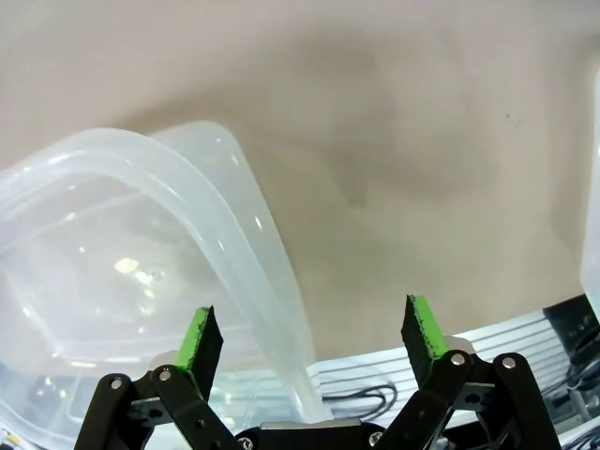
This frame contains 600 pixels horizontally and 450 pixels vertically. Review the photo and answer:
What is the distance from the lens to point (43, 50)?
0.434ft

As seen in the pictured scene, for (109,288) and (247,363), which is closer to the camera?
(109,288)

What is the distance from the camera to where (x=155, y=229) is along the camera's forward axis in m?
0.190

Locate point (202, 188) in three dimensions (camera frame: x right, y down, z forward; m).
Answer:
(-0.052, -0.023, 0.175)

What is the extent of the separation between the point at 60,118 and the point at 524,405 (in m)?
0.245

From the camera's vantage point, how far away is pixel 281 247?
0.631ft

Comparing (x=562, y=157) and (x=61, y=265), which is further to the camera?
(x=61, y=265)

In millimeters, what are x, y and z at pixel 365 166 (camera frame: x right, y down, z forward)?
(32, -33, 165)

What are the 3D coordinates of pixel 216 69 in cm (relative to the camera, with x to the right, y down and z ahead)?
(-3.9, -7.5, 14.2)

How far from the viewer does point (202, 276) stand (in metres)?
0.206

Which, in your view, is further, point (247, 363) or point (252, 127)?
point (247, 363)

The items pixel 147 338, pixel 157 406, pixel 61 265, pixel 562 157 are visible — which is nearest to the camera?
pixel 157 406

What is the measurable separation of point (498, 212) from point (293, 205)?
11.7 centimetres

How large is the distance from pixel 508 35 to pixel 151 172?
0.645 ft

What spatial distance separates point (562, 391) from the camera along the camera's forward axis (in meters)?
0.512

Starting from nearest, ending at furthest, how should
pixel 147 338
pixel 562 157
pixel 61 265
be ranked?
1. pixel 562 157
2. pixel 61 265
3. pixel 147 338

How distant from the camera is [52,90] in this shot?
0.477ft

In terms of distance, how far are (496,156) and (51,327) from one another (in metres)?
0.381

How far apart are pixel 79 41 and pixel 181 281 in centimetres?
15.9

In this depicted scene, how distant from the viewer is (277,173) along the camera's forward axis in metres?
0.169

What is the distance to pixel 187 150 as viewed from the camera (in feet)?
0.539

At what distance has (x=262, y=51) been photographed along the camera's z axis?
0.138m

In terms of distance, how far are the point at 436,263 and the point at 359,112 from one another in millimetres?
102
